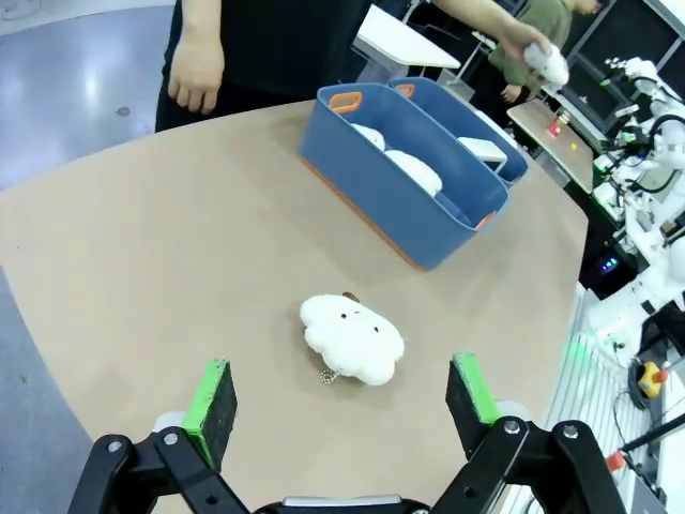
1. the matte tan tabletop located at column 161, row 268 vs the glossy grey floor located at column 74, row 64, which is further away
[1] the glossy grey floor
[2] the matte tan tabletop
1
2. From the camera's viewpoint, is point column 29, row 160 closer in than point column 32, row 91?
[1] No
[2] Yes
2
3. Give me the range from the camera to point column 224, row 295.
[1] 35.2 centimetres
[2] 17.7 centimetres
1
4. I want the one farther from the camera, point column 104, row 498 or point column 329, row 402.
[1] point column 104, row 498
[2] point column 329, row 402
2
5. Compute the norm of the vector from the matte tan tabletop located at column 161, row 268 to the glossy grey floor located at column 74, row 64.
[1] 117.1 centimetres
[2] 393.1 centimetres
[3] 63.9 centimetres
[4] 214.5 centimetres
4
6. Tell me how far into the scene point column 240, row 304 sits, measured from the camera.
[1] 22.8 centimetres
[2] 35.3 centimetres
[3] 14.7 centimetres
2
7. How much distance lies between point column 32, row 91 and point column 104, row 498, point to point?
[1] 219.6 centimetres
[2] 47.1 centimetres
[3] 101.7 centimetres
1
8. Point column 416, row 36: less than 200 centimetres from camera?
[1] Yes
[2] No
1
